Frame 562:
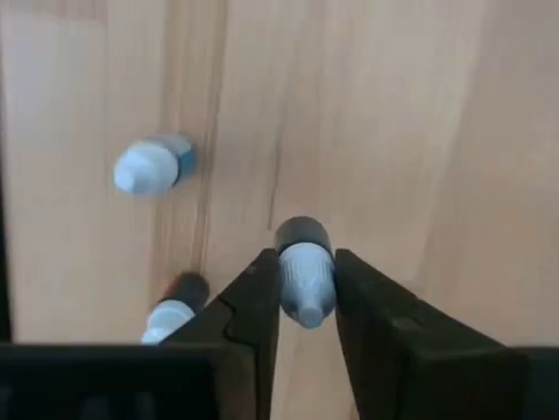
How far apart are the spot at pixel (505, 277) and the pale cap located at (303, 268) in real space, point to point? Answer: 0.116 meters.
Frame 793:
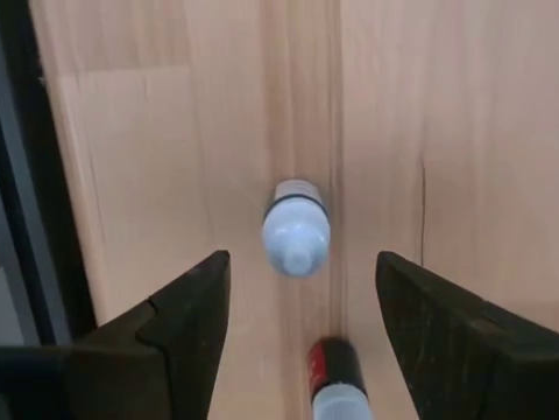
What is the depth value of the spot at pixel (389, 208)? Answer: 0.125 meters.
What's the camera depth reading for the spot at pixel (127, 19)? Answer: 0.111 meters.
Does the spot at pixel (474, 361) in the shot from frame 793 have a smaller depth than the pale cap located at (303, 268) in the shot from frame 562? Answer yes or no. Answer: Yes.
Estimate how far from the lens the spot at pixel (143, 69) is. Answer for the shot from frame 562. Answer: 0.145 meters.
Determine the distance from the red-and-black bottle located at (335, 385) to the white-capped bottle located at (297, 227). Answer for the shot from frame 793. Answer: 0.062 meters.
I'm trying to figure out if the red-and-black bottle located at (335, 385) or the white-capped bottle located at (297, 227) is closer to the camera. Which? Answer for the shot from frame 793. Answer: The white-capped bottle.
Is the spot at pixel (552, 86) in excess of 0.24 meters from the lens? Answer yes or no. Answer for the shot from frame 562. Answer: No.
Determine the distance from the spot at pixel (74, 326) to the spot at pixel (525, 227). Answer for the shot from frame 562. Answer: 0.209 meters.
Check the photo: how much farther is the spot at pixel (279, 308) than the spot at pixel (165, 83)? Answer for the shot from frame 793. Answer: 0.020 meters.
